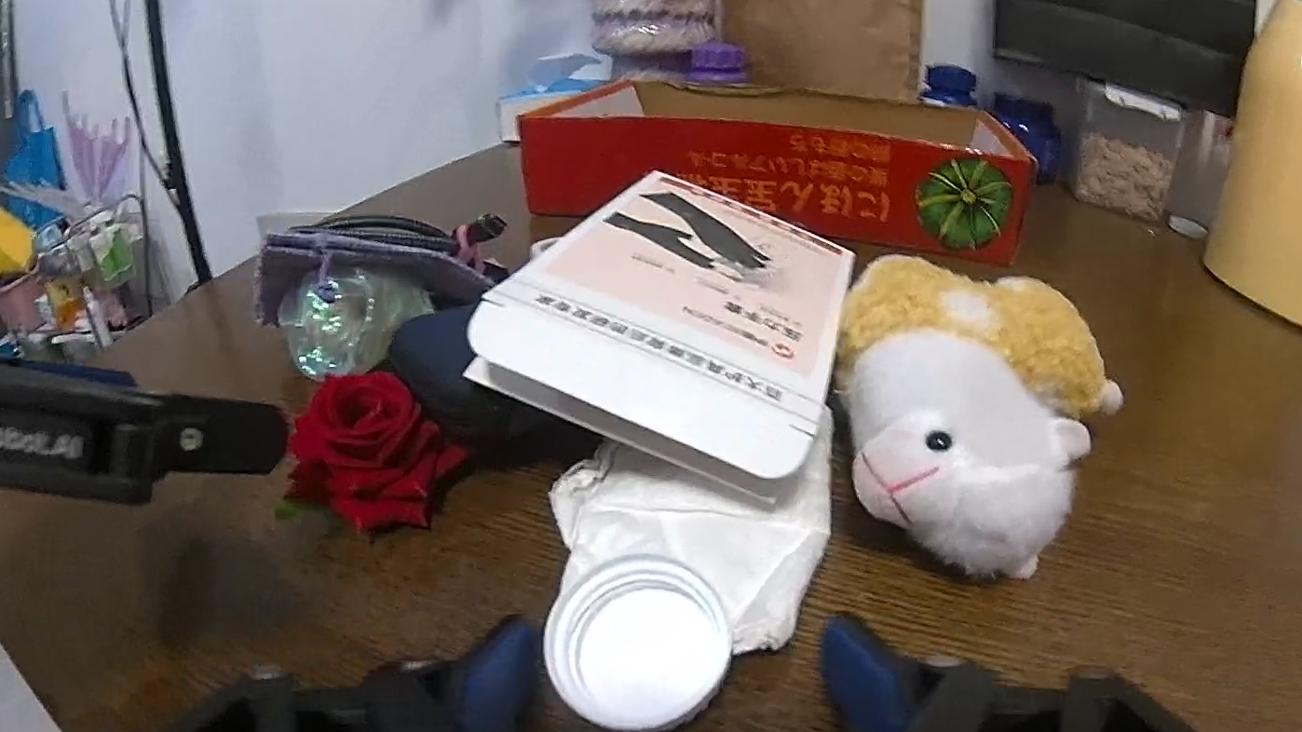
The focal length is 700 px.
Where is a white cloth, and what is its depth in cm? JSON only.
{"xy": [624, 501], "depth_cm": 19.2}
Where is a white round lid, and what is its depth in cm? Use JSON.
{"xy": [640, 636], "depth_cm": 13.8}
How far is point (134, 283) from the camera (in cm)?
132.6
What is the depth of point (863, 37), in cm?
56.5
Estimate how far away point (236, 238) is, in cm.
120.7
